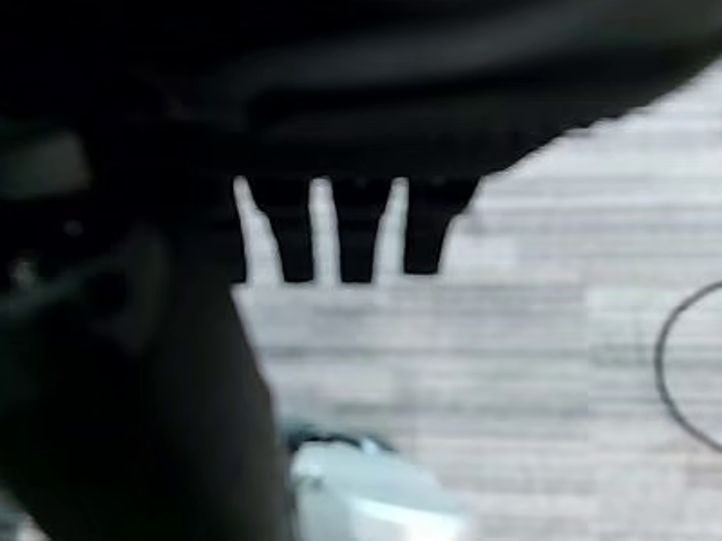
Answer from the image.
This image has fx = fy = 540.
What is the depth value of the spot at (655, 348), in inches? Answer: 21.3 in
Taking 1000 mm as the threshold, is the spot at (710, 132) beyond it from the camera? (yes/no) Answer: No
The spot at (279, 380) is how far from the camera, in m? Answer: 0.572 m
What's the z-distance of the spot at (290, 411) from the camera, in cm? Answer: 56.4 cm
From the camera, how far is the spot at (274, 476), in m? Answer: 0.085 m
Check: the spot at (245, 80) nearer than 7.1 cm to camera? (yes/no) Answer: Yes
